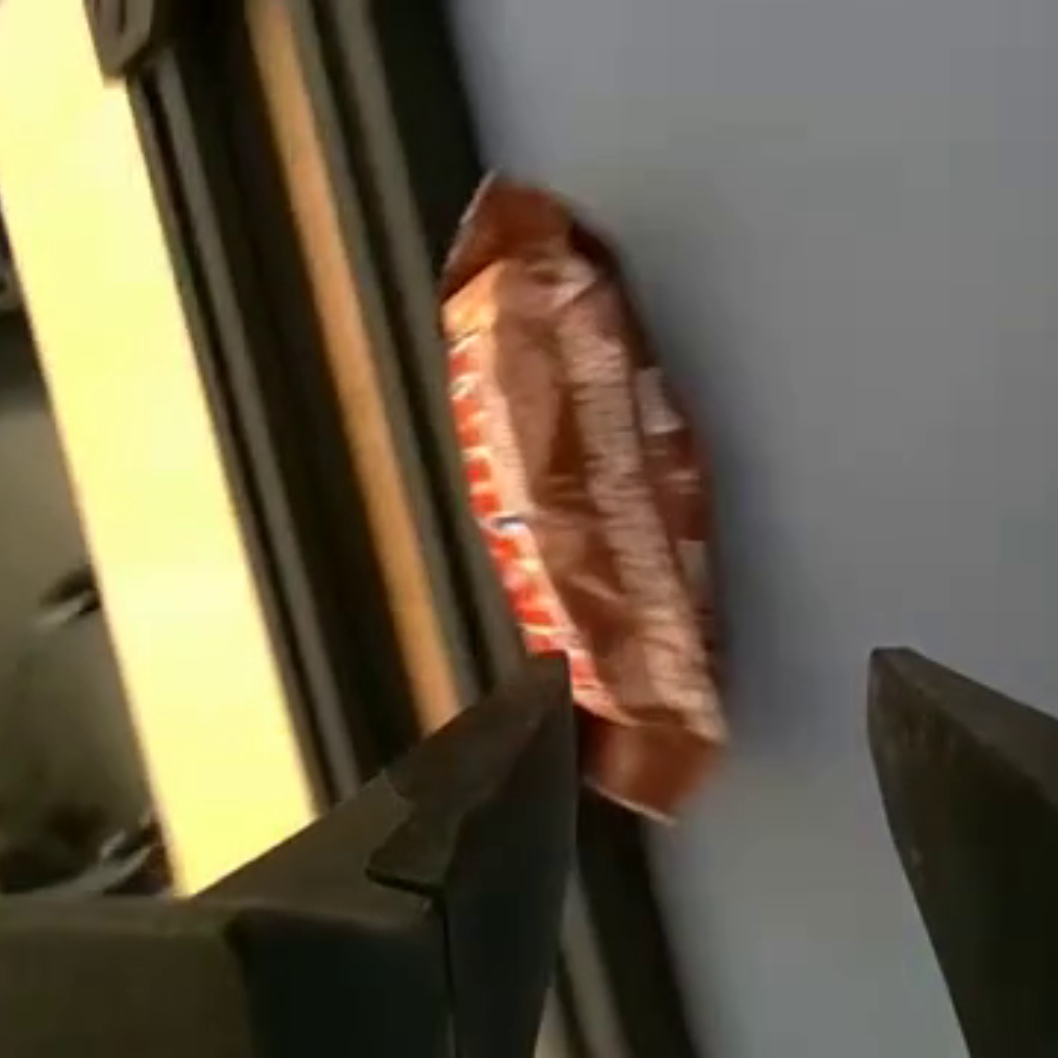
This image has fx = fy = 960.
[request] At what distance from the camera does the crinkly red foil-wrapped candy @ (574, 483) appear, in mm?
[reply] It's roughly 135 millimeters from the lens.
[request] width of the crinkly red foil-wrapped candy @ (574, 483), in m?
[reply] Just about 0.035 meters.
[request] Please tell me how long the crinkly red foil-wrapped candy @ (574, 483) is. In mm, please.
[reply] I make the crinkly red foil-wrapped candy @ (574, 483) about 89 millimeters.
